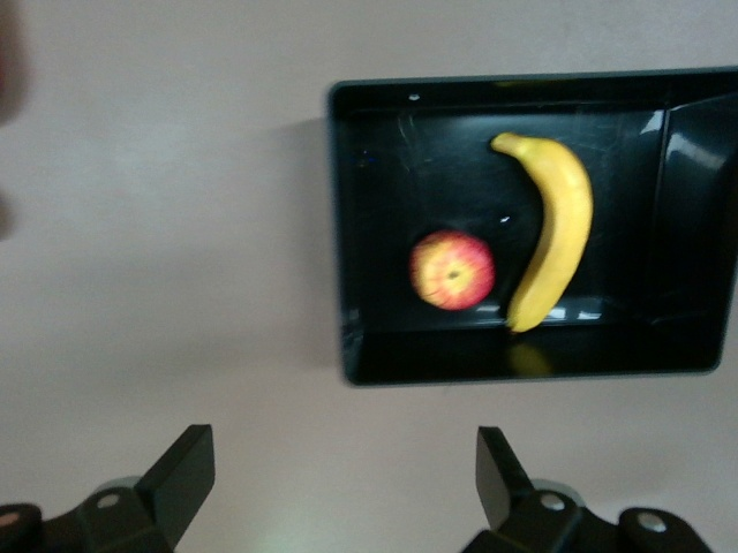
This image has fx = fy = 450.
<question>Seen from the wrist camera, is moving the apple located at (452, 264) toward the tray located at (644, 305) a move to the right or to the left?</question>
<answer>Right.</answer>
<question>Is the gripper to the right of the banana located at (555, 167)? Write 1 for yes and 0 for no.</question>
<answer>0</answer>
<question>In the photo, which way is away from the apple located at (452, 264) for the gripper, vertically speaking?</question>
<answer>Down.</answer>
<question>The banana located at (555, 167) won't move. To reach it, does the tray located at (644, 305) go up or down in the image?</question>
<answer>Up.</answer>
<question>Does pushing the gripper 100mm ahead make its fingertips overshoot the tray located at (644, 305)? Write 1 for yes and 0 for no.</question>
<answer>0</answer>
